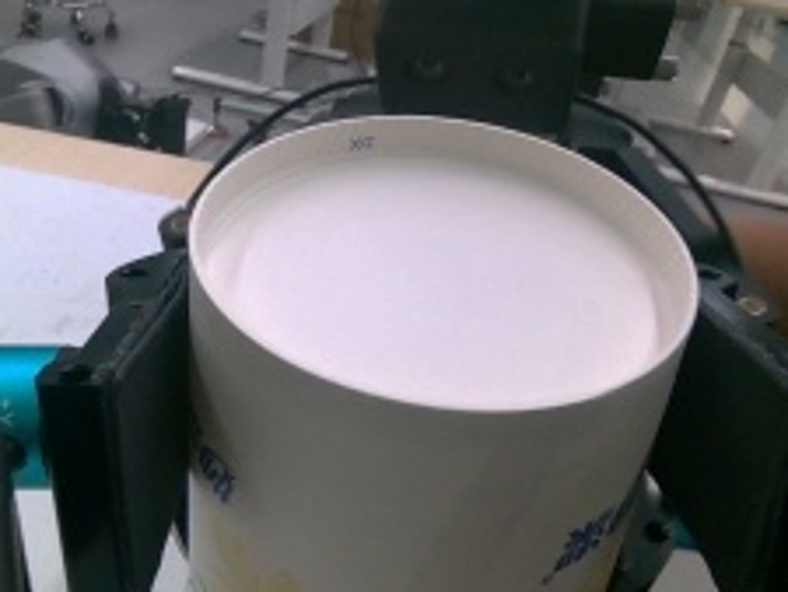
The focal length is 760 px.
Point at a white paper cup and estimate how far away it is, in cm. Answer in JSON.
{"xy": [443, 303], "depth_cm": 8.6}
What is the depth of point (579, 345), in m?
0.08
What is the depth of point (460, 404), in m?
0.07
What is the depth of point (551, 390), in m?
0.08
